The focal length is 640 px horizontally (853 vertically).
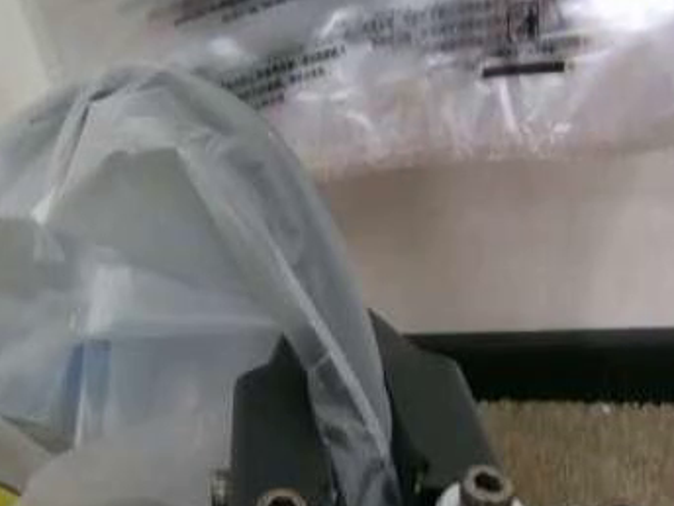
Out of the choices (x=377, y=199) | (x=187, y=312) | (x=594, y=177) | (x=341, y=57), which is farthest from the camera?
(x=377, y=199)

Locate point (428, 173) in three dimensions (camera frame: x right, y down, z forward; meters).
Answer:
(0.058, -0.038, 0.437)

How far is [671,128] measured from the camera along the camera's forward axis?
0.312 meters

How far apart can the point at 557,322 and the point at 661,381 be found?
0.075 metres

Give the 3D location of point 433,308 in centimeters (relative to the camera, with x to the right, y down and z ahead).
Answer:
(7.1, 3.2, 48.8)

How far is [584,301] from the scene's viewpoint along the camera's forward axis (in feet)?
1.478

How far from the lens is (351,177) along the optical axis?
0.453m

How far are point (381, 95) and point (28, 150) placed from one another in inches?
9.29

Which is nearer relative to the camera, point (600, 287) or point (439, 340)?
point (600, 287)

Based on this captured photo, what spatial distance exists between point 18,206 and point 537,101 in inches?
10.11

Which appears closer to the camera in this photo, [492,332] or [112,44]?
[112,44]

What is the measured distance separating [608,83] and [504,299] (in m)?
0.172

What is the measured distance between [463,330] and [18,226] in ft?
1.251

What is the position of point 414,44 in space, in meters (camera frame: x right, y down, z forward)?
(0.039, -0.080, 0.348)

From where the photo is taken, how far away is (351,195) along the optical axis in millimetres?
459

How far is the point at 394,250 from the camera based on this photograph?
472 millimetres

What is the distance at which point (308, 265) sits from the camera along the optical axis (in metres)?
0.114

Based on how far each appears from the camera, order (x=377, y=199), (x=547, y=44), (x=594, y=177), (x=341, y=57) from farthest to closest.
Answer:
(x=377, y=199) > (x=594, y=177) > (x=341, y=57) > (x=547, y=44)

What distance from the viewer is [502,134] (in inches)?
13.61

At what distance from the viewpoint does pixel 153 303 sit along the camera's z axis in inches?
5.70

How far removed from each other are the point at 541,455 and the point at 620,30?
0.247 m

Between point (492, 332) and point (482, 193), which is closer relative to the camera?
point (482, 193)

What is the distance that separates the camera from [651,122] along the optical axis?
314 millimetres
